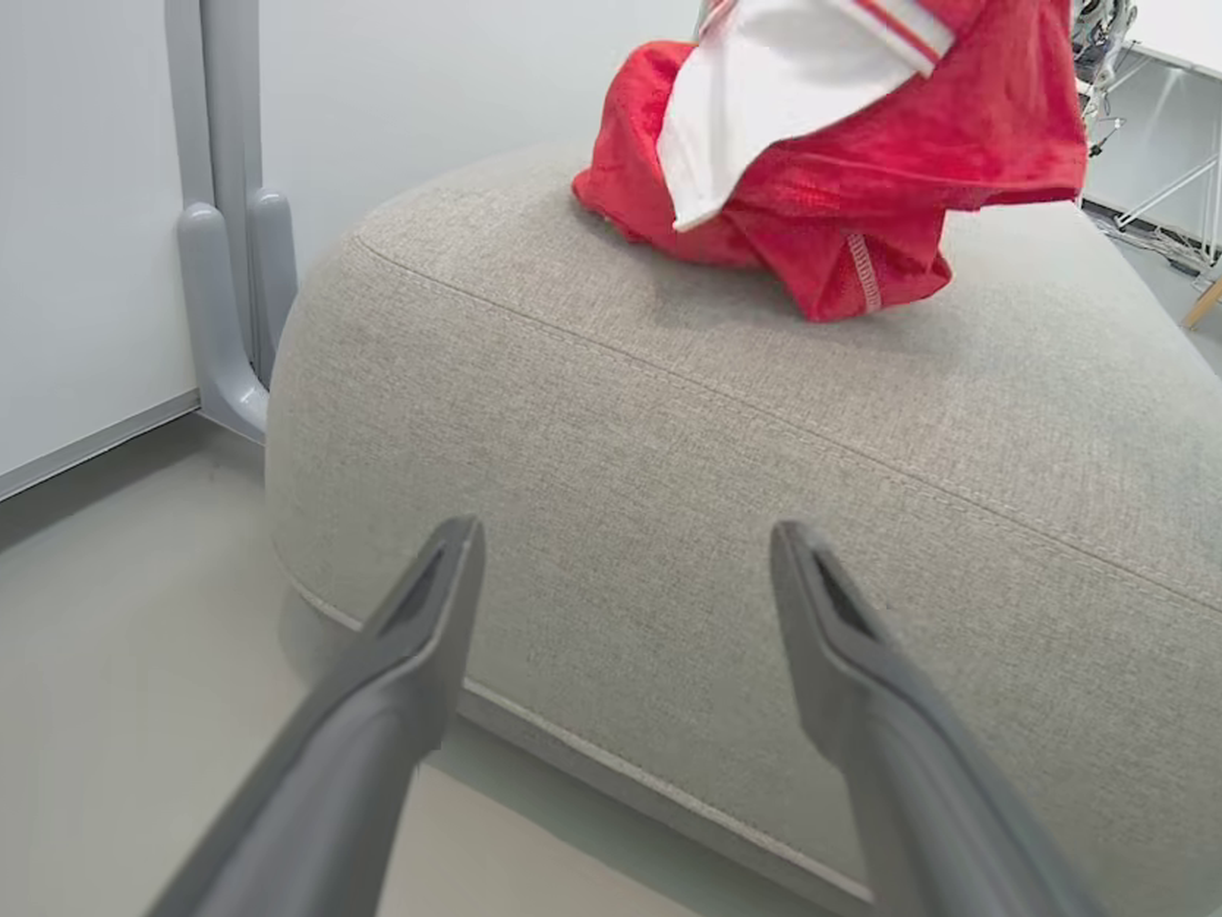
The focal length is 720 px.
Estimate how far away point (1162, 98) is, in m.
2.785
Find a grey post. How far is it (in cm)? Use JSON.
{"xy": [224, 220], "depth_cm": 57.1}
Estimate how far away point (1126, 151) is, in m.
2.929
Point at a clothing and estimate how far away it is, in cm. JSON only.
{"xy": [840, 160], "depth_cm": 27.7}
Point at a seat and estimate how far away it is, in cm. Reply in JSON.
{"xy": [840, 484], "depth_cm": 29.0}
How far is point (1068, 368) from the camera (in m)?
0.341
